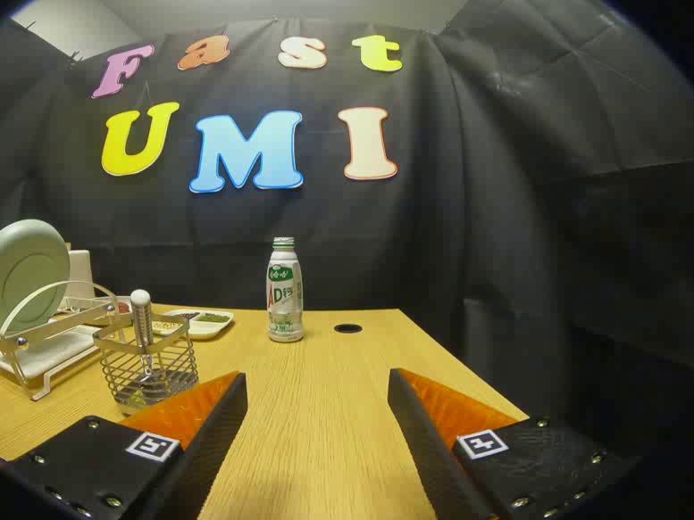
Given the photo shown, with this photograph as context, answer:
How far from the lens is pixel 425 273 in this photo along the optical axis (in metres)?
0.852

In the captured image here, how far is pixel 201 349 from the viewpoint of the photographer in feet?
1.322

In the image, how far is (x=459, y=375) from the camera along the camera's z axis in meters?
0.317

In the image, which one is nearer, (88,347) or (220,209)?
(88,347)

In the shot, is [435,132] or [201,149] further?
[435,132]

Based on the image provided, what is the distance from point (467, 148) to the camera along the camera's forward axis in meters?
0.804

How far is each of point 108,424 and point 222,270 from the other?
78.4 centimetres

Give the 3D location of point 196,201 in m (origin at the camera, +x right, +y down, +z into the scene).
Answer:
(-0.444, -0.203, 0.771)

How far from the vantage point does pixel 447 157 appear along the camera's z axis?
0.832m

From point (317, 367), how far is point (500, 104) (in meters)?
0.920

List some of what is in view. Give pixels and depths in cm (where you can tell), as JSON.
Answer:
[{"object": "light wooden counter", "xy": [315, 427], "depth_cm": 21.6}, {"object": "spoon", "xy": [142, 328]}, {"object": "square metal wire basket", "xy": [146, 367]}, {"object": "white wire dish rack", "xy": [15, 342]}, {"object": "round pale green plate", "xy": [19, 273]}, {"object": "white plastic drink bottle", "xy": [284, 290], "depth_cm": 46.3}]

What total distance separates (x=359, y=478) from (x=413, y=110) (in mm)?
1045

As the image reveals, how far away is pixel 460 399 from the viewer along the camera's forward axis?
10.8 cm

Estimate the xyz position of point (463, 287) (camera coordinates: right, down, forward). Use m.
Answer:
(0.345, 0.093, 0.818)

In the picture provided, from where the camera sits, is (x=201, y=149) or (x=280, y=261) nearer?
(x=280, y=261)

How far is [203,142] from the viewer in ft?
2.511

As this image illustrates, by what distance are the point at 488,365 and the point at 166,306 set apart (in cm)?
88.5

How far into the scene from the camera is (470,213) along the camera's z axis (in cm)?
81.1
